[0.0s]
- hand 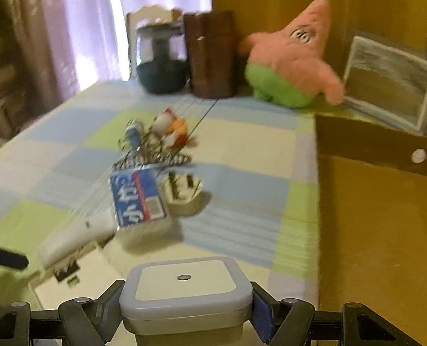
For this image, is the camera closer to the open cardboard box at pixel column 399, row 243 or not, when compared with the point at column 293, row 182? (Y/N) Y.
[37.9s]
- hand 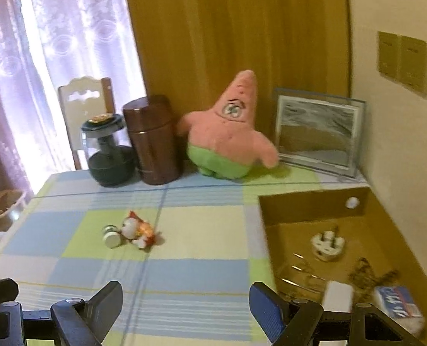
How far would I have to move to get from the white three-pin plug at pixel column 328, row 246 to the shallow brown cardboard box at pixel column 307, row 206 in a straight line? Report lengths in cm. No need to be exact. 9 cm.
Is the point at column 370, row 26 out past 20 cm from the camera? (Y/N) Y.
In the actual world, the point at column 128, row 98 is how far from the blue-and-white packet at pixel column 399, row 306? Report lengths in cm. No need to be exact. 149 cm.
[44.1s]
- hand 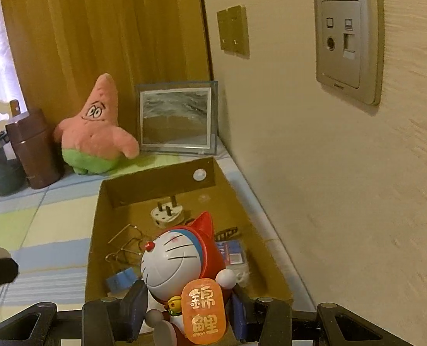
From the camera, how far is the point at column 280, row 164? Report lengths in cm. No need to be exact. 40 cm.
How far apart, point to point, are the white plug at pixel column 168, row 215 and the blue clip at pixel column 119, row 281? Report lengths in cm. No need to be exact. 15 cm.
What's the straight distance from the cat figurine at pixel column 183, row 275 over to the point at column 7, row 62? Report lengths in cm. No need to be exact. 171 cm.
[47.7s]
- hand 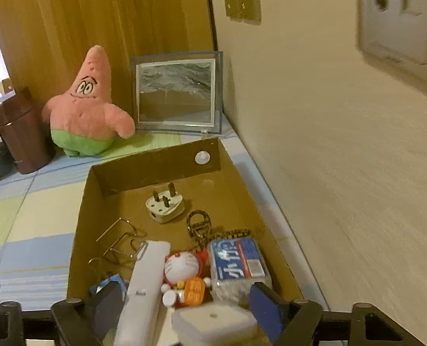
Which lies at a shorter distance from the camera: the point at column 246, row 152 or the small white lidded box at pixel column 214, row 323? The small white lidded box at pixel column 214, row 323.
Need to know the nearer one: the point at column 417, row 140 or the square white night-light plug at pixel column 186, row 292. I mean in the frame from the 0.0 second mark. The square white night-light plug at pixel column 186, row 292.
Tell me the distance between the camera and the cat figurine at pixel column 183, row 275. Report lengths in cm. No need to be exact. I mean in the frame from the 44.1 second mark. 12 cm.
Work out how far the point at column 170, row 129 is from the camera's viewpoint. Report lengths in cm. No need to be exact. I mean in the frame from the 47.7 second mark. 64 cm.
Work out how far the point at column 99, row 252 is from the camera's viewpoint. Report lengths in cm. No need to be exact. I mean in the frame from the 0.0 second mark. 27 cm.
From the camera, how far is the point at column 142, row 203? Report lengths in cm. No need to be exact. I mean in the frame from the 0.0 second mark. 28 cm.
